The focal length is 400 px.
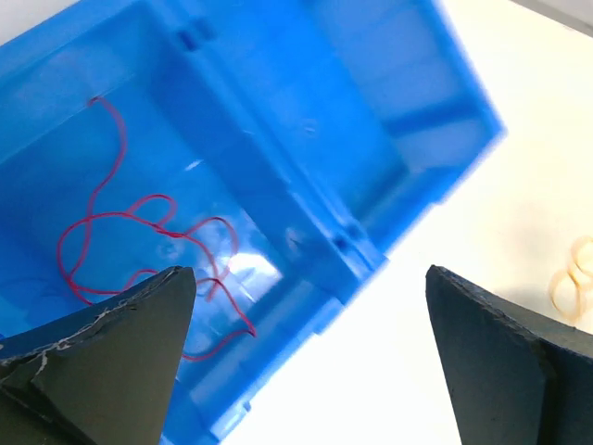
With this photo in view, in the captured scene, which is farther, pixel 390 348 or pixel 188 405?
pixel 390 348

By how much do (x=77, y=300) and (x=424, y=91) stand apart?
0.287 metres

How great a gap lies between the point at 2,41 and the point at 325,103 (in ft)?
0.740

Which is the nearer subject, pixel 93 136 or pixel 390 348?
pixel 93 136

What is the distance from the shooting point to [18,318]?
0.173 m

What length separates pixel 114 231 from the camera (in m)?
0.283

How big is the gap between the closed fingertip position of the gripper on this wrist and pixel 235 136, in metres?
0.104

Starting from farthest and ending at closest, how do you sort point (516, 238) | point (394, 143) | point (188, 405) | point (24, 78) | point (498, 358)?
point (516, 238), point (394, 143), point (188, 405), point (24, 78), point (498, 358)

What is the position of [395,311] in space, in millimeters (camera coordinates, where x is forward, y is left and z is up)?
(385, -96, -86)

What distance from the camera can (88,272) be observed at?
277 millimetres

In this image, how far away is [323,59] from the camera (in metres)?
0.341

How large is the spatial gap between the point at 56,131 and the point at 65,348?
0.234 meters

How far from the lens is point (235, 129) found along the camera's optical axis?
0.697 feet

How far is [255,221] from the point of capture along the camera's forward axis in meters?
0.315

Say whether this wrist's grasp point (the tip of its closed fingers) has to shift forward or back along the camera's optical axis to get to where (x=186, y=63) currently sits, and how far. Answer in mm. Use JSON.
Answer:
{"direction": "forward", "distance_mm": 48}

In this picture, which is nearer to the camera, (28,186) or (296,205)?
(296,205)

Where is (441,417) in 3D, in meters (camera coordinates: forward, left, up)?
(0.413, -0.153, -0.205)

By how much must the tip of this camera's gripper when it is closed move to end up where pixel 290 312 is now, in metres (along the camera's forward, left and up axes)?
(0.160, 0.009, -0.050)

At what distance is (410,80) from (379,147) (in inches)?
2.97

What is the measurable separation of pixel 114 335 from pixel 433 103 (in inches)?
11.09

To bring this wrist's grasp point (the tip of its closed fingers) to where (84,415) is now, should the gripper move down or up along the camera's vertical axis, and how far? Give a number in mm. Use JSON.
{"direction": "down", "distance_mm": 19}

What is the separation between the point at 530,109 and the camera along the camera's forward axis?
453mm

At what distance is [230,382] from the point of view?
0.943 feet

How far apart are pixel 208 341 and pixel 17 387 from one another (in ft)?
0.856

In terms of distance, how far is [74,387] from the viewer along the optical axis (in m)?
0.077

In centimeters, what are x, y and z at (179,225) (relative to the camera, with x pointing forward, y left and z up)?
(30.0, 8.6, -0.2)

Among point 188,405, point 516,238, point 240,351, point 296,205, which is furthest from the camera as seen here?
point 516,238
